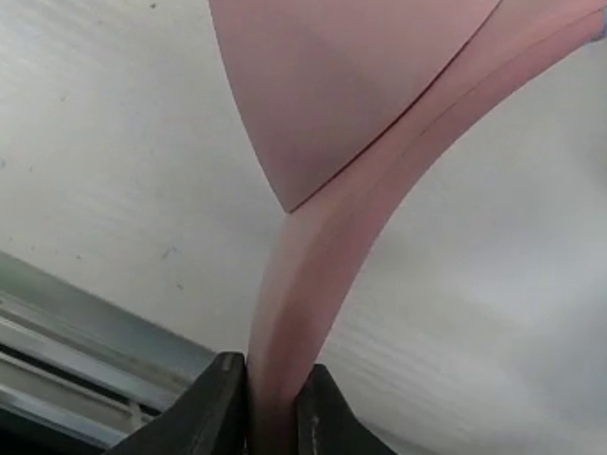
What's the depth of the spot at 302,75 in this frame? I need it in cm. 13.2cm
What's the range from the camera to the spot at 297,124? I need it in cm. 13.4cm
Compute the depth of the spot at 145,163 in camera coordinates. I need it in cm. 23.6cm
